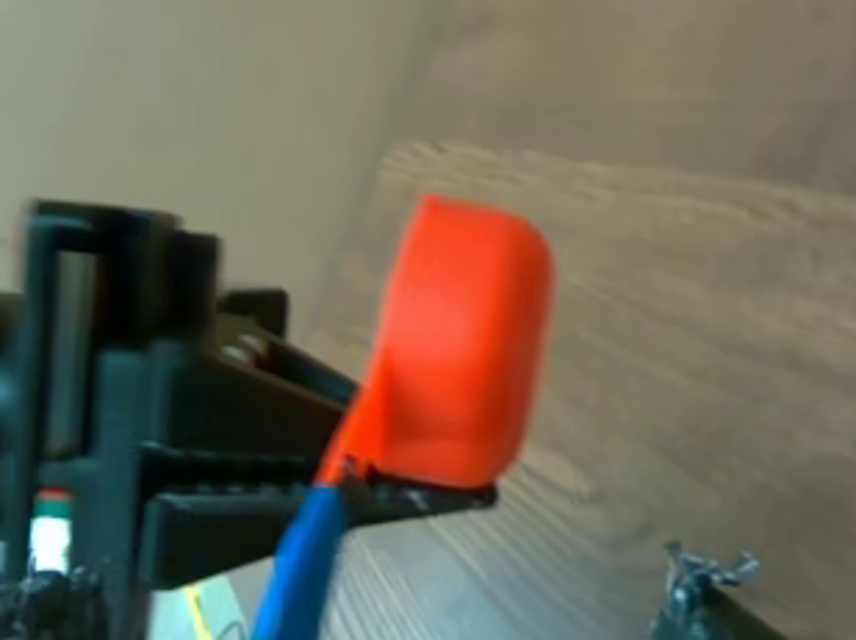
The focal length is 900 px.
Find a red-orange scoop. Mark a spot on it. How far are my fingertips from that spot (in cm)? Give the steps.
Where the fingertips would meet: at (384, 619), depth ≈ 9.5 cm
Red-orange scoop: at (433, 428), depth ≈ 17.6 cm
Ahead = object depth − fingertip depth = 17.6 − 9.5 = 8.1 cm
Right of the fingertips ≈ 0.9 cm
Down from the fingertips ≈ -0.8 cm
Distance = √(ahead² + right² + down²) = √(8.1² + 0.9² + (-0.8)²) = 8.2 cm
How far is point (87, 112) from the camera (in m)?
0.72
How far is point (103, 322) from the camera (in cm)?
18.3
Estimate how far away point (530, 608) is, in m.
0.45
